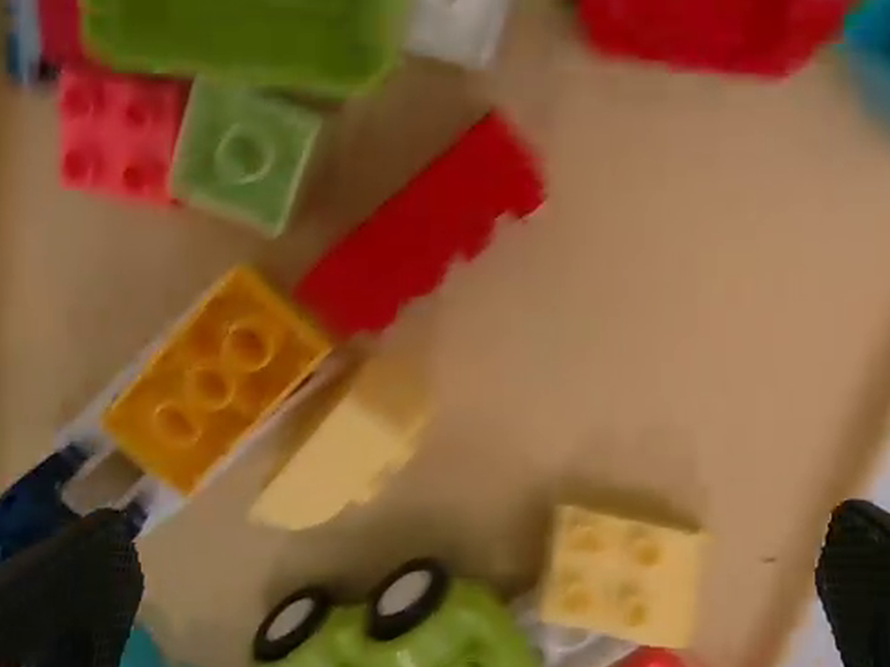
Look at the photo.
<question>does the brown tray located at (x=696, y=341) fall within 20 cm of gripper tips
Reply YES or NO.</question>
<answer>YES</answer>
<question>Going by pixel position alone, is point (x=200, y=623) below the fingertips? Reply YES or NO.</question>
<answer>YES</answer>
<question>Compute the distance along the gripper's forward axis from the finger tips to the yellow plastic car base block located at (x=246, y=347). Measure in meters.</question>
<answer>Approximately 0.092 m</answer>
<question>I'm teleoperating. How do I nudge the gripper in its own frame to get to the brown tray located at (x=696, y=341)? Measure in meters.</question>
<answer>Right by 0.062 m; down by 0.033 m; forward by 0.109 m</answer>
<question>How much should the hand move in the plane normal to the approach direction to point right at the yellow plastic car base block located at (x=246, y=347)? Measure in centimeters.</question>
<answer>Left by 6.2 cm; down by 2.5 cm</answer>
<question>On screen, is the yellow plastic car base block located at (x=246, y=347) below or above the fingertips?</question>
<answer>Above</answer>
